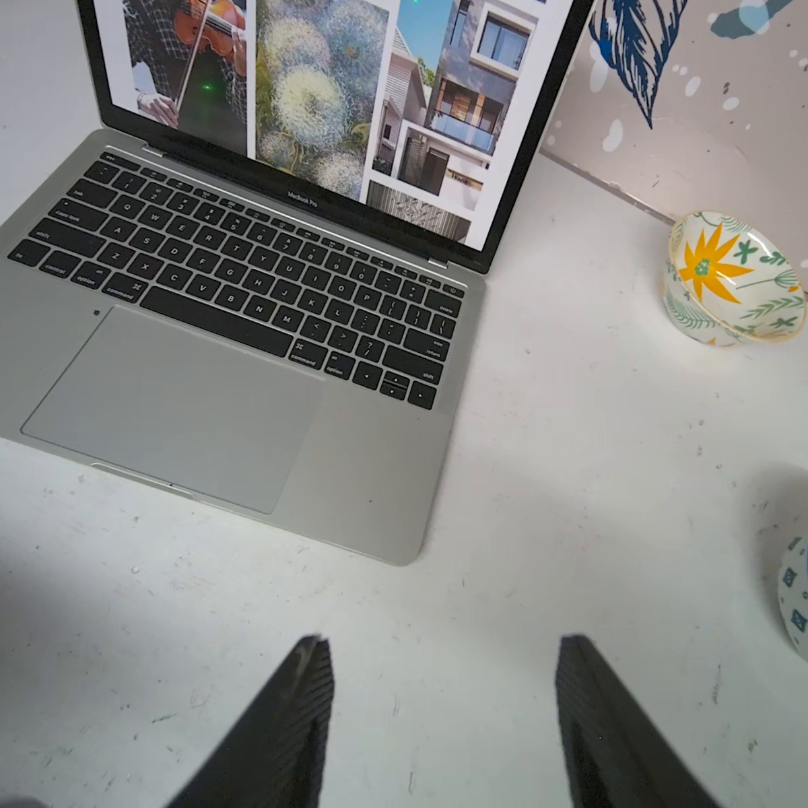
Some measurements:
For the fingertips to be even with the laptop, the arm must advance 8.6 inches.
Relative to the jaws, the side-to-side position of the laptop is 6.1 inches left.
